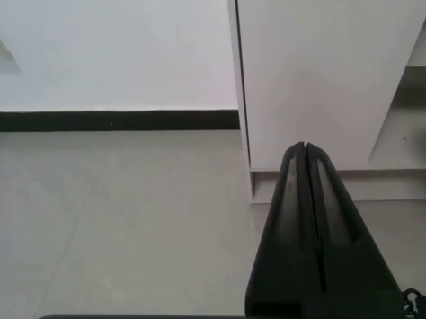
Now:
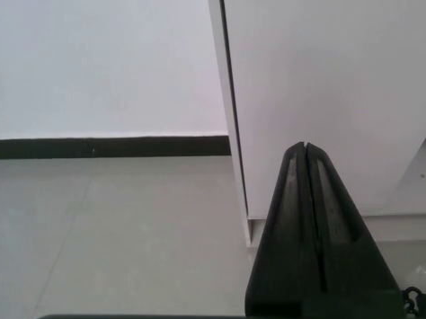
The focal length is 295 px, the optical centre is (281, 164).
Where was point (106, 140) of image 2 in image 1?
[124, 113]
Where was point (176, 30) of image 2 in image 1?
[191, 10]
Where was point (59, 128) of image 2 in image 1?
[83, 102]
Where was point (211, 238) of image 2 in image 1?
[218, 197]
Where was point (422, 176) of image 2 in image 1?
[402, 138]
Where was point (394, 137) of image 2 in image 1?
[372, 87]
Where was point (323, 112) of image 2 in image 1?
[314, 62]
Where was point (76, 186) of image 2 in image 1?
[97, 155]
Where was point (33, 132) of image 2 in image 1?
[60, 106]
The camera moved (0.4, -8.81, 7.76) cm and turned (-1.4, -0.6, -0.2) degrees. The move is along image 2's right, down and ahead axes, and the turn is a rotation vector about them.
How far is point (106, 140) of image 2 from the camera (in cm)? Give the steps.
In image 1: (124, 113)
Lens distortion: small
With the camera's turn undone = (124, 113) rotated by (1.4, 0.6, 0.2) degrees = (127, 105)
Parallax in y = 105 − 140 = -35 px
Pixels from centre = 105 − 164 = -59 px
Depth = (focal length × move down − pixels from centre × move ahead) / parallax = (295 × (-8.81) − (-59) × 7.76) / (-35) = (-2598.95 − (-457.84)) / (-35) = -2141.11 / (-35) = 61.2 cm
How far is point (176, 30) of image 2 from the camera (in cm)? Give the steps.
In image 1: (191, 10)
Lens distortion: small
With the camera's turn undone = (191, 10) rotated by (1.4, 0.6, 0.2) degrees = (194, 1)
Parallax in y = 1 − 30 = -29 px
Pixels from centre = 1 − 164 = -163 px
Depth = (focal length × move down − pixels from centre × move ahead) / parallax = (295 × (-8.81) − (-163) × 7.76) / (-29) = (-2598.95 − (-1264.88)) / (-29) = -1334.07 / (-29) = 46.0 cm
